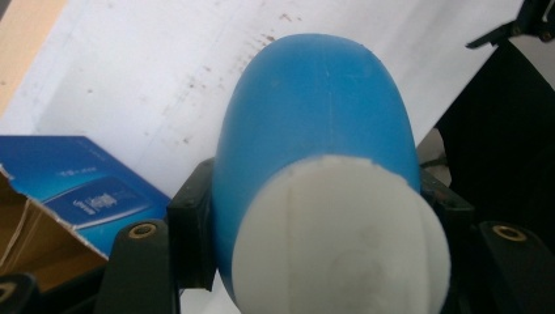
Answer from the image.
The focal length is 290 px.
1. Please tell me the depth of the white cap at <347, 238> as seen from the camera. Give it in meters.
Around 0.05 meters.
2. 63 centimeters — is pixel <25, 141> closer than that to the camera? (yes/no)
Yes.
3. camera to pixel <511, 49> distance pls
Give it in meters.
Roughly 0.46 meters from the viewpoint.
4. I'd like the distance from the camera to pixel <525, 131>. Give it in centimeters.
Close to 45 centimeters.
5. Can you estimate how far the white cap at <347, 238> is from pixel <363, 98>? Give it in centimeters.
That's roughly 4 centimeters.
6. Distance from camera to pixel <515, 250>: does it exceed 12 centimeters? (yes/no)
No.
